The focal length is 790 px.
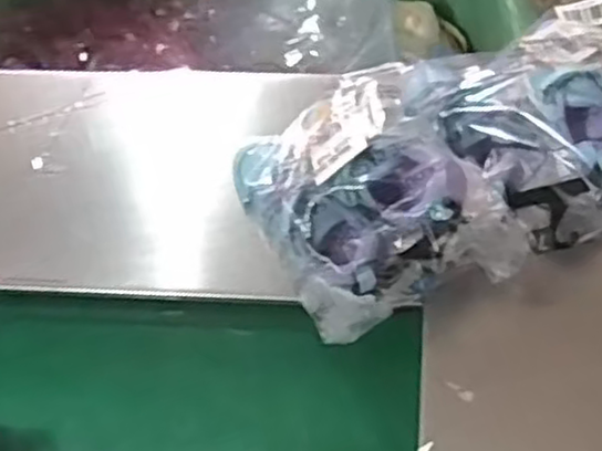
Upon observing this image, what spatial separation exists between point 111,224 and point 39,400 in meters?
0.179

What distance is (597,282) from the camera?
2.366 feet

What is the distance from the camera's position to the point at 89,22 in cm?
131.6

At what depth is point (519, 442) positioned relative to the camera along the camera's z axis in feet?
2.261

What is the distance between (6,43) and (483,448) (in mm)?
885

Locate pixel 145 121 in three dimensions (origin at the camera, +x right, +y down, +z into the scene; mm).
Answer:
(-158, -109, 837)

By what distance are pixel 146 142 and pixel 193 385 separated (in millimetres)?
255

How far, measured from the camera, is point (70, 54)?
1.232m

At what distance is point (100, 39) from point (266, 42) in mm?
264

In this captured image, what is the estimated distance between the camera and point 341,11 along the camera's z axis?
1.164m

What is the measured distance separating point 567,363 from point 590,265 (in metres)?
0.096

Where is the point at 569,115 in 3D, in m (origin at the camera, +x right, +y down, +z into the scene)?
(0.221, -0.091, 0.629)

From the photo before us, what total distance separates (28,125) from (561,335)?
58.0cm

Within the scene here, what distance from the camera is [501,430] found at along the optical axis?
0.697 metres

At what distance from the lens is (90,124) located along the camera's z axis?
2.757 ft

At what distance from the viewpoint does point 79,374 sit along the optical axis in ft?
2.528

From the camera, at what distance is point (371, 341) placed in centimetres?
70.9

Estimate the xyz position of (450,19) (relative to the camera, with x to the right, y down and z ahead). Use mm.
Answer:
(254, -347, 1302)
